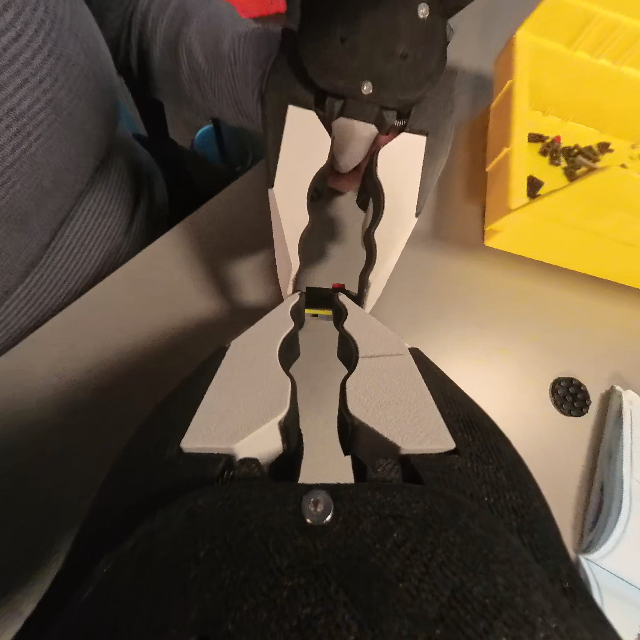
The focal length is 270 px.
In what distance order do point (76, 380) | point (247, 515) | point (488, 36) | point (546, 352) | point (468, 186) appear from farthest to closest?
point (488, 36) → point (468, 186) → point (546, 352) → point (76, 380) → point (247, 515)

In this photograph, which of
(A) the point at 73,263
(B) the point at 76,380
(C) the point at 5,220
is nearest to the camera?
(C) the point at 5,220

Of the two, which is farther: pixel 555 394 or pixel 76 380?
pixel 555 394

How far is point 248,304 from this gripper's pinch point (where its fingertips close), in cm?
7.6

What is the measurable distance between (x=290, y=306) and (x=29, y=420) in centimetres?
19.1

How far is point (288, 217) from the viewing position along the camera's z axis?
5.59 inches

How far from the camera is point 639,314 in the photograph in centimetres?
25.0

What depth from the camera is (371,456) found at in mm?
70

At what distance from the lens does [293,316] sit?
119 millimetres

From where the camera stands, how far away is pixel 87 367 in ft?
0.59

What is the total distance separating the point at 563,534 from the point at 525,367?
0.393 feet

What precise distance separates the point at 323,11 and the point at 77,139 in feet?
0.57

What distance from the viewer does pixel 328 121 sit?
14.4 centimetres

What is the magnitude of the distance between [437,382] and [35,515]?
0.24 meters

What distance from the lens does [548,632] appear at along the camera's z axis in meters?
0.04

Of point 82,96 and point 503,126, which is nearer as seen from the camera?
point 82,96

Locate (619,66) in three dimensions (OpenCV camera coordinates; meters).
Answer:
(0.279, -0.236, 0.250)

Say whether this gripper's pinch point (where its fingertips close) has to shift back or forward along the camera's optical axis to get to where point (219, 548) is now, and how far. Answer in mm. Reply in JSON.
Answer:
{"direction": "back", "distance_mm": 108}

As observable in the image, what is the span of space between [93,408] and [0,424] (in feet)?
0.17

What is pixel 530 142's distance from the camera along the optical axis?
281 mm

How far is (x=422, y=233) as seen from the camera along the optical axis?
0.24 m

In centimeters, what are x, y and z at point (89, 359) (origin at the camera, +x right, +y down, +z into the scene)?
(-15.7, 2.7, 18.3)

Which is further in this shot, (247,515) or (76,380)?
(76,380)

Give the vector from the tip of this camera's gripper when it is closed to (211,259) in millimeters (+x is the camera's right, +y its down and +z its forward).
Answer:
(-85, -34, 58)

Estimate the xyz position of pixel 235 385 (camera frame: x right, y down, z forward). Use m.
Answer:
(-0.025, 0.020, 0.081)

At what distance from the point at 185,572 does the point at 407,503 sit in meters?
0.04

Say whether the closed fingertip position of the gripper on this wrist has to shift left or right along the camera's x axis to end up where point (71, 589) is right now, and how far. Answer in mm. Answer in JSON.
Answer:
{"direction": "left", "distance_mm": 40}
